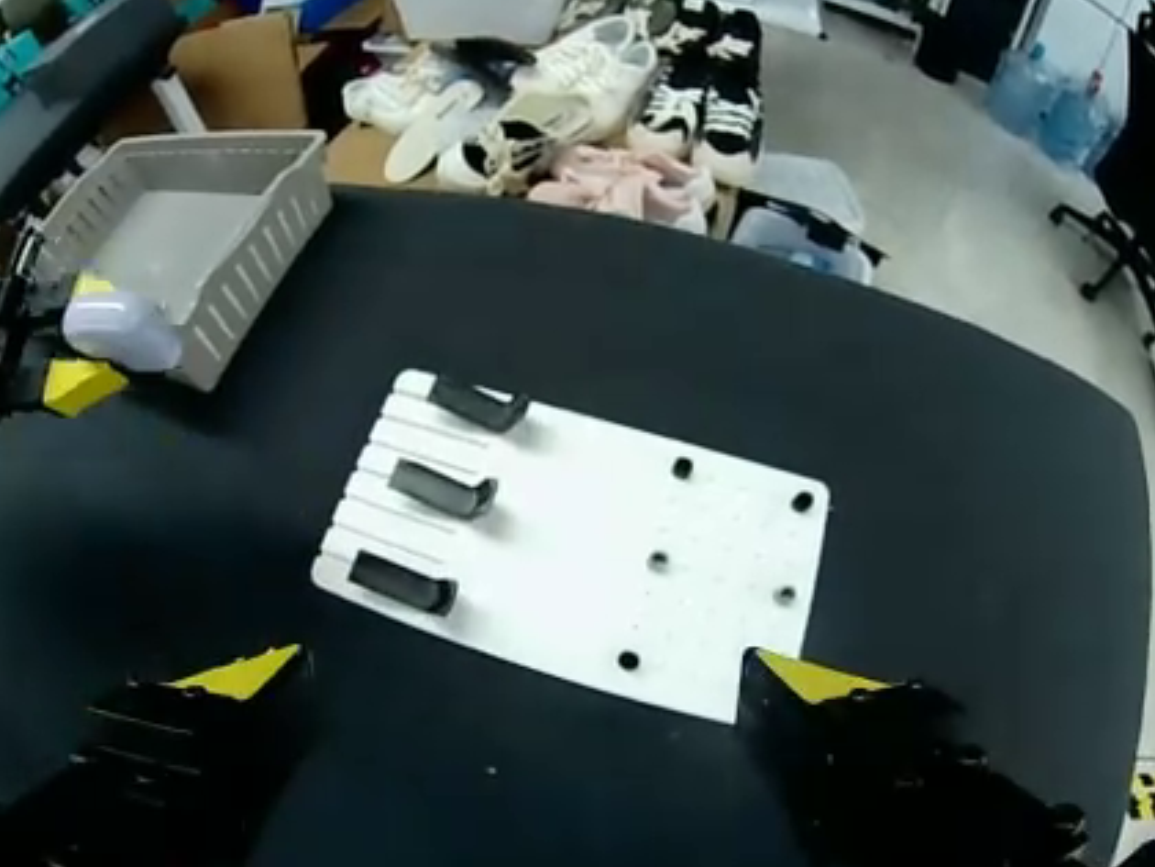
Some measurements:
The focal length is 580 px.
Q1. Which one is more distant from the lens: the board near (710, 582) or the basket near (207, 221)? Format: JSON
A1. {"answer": "basket"}

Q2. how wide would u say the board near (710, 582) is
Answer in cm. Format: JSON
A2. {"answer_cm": 15.7}

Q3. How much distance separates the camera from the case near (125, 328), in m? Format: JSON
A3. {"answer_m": 0.183}

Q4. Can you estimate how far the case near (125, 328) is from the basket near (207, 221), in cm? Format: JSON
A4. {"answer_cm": 41.9}

